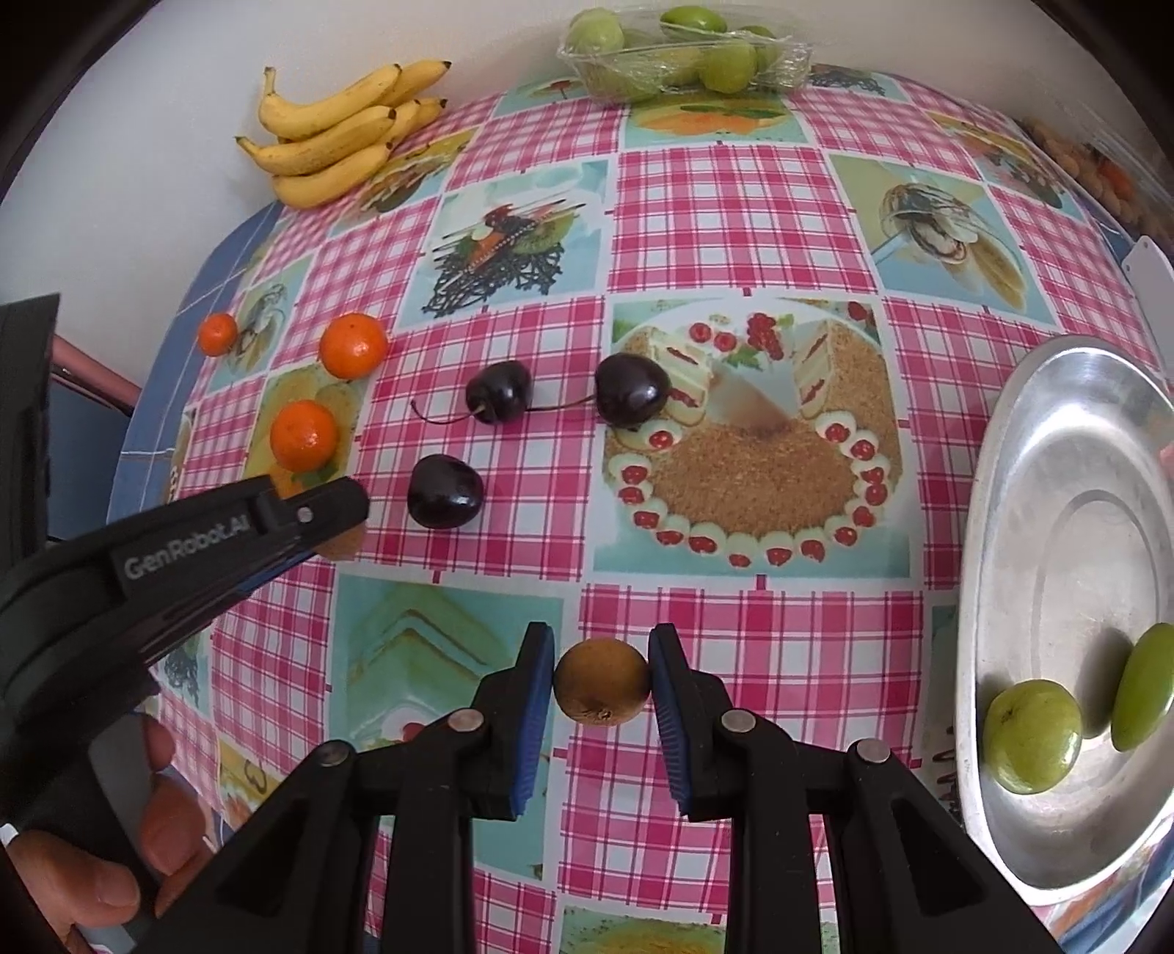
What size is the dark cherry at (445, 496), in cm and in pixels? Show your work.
Actual size ≈ 2.8 cm
Edges: (445, 455), (445, 528)
Size in pixels = 528 − 455 = 73 px
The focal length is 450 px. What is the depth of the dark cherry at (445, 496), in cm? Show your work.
Depth = focal length × actual size / size in pixels = 450 × 2.8 / 73 = 17.3 cm
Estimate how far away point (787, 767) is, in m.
0.06
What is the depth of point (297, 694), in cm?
17.9
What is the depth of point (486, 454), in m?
0.18
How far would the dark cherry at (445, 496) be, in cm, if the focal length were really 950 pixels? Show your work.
Depth = focal length × actual size / size in pixels = 950 × 2.8 / 73 = 36.4 cm
